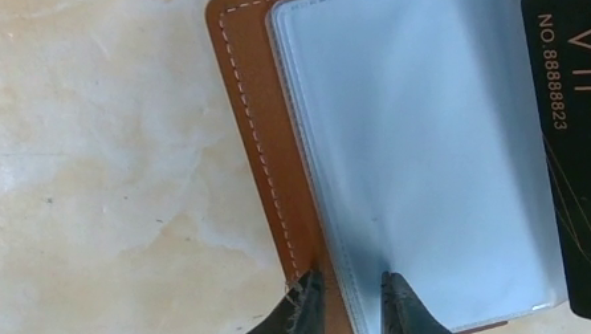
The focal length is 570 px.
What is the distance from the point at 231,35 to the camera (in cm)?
13.6

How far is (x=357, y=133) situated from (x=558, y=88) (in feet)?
0.154

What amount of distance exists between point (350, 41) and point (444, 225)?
0.172ft

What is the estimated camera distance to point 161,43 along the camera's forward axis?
0.448 ft

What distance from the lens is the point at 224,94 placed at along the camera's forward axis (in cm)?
14.1

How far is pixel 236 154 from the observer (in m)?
0.144

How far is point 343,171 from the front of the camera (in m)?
0.142

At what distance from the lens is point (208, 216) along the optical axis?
0.147m

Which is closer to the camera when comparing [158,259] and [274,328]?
[274,328]

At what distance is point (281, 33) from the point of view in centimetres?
13.4

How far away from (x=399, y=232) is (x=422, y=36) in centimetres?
4.9

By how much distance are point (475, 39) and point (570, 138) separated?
0.107 ft

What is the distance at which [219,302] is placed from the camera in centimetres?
15.3

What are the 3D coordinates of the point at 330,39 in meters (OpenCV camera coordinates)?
(0.008, -0.029, 0.135)

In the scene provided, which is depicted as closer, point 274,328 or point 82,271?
point 274,328

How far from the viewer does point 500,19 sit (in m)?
0.134

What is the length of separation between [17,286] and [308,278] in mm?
73

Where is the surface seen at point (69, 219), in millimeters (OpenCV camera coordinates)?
(-55, 13, 145)

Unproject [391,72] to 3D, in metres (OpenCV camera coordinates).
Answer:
(0.023, -0.022, 0.137)

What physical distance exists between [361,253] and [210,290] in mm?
41
